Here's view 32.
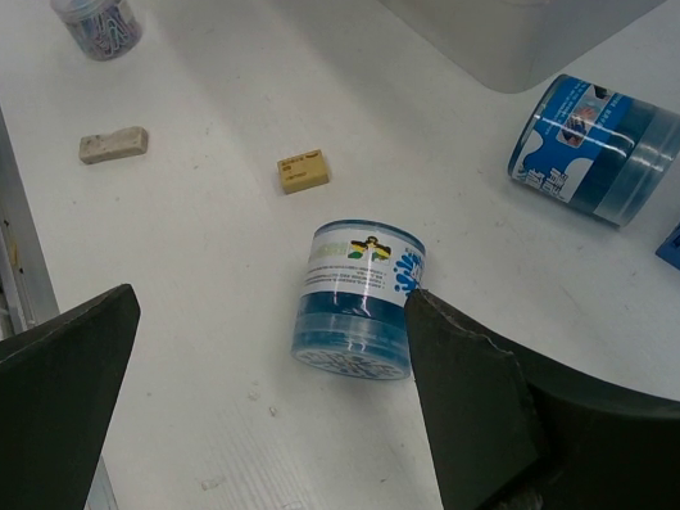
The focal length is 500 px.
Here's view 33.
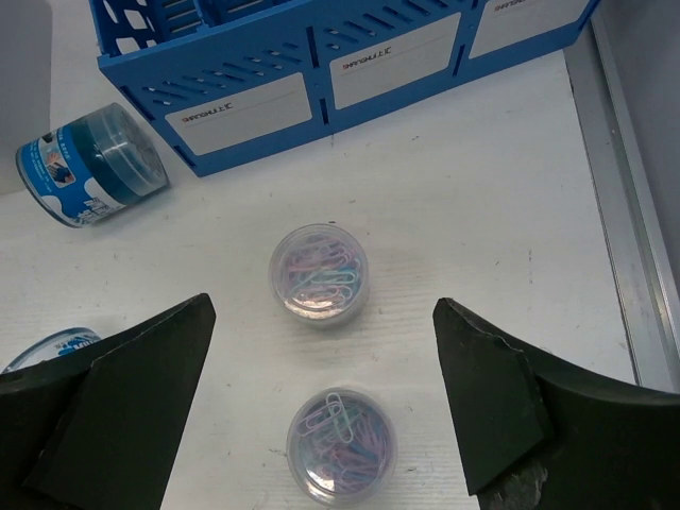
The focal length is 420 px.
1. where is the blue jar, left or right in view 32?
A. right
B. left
A
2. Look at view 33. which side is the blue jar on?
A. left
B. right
A
